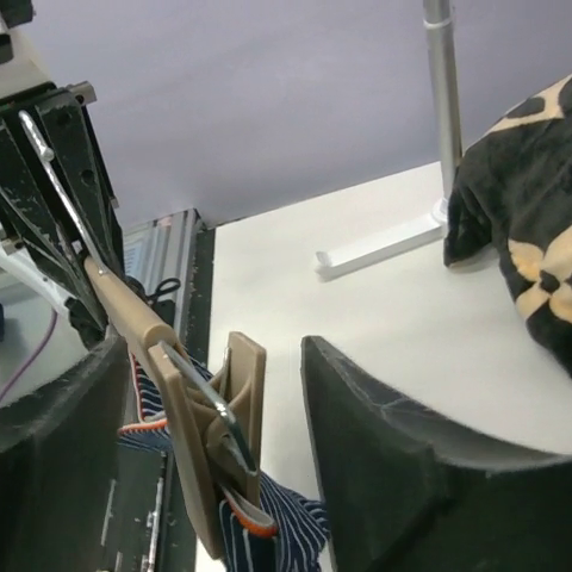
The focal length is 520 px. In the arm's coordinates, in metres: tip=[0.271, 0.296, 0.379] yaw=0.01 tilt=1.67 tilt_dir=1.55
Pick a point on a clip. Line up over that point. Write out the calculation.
Clip: at (235, 393)
Going straight down, the gripper lands: below the image
Error right in the image ≈ 0.008 m
Error up in the image ≈ -0.021 m, ignoring height (the point only appears above the landing spot because of the viewpoint)
Image right, in the arm's axes = (cos(yaw), sin(yaw)) = (cos(0.01), sin(0.01)) = (1.000, 0.010)
Image up, in the arm's axes = (-sin(yaw), cos(yaw)) = (-0.010, 1.000)
Move = error right × image right + error up × image up = 0.008 × (1.000, 0.010) + (-0.021) × (-0.010, 1.000) = (0.008, -0.021) m
Target = tip + move = (0.271, 0.296) + (0.008, -0.021) = (0.279, 0.275) m
Distance to move = √(0.008² + (-0.021)²) = 0.022 m
Already lined up (within 0.02 m)? 0.022 ≥ 0.02, so no
